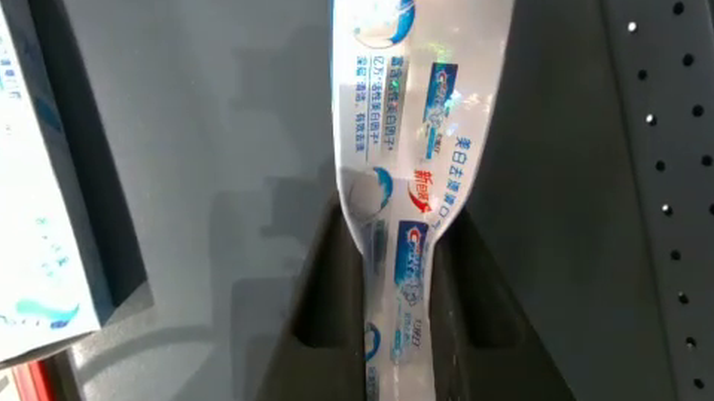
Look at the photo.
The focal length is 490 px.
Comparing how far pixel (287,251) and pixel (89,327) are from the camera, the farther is pixel (287,251).
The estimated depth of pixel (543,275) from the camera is two hundred forty millimetres.
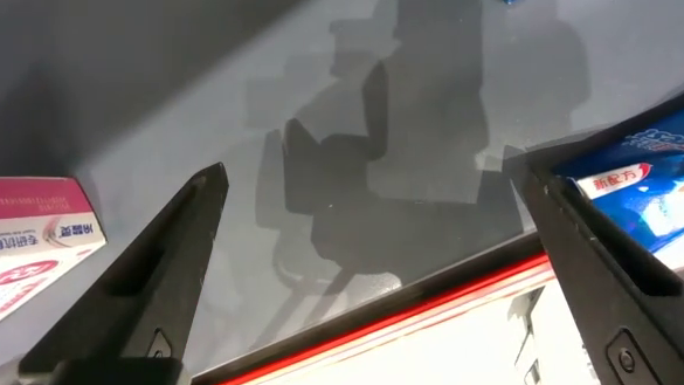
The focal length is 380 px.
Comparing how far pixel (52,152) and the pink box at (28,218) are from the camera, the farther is pixel (52,152).
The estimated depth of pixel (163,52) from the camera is one hundred ninety-nine millimetres.
